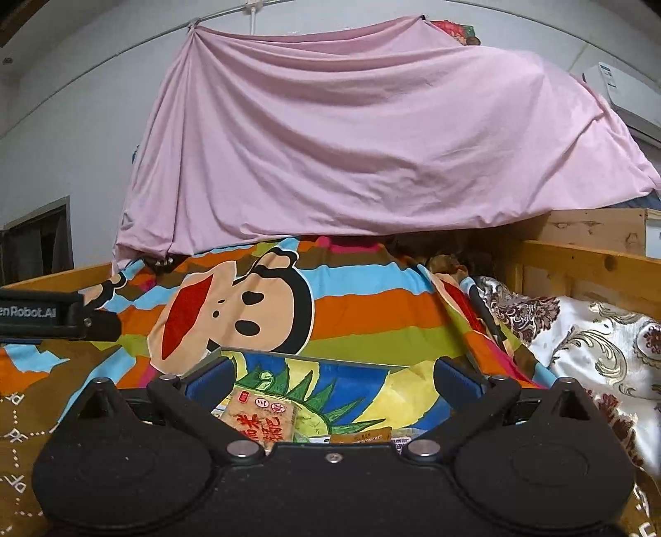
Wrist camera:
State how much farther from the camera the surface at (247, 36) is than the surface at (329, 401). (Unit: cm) 45.6 cm.
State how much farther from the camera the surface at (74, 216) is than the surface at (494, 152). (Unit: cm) 50.7 cm.
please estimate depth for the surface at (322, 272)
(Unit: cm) 60.7 cm.
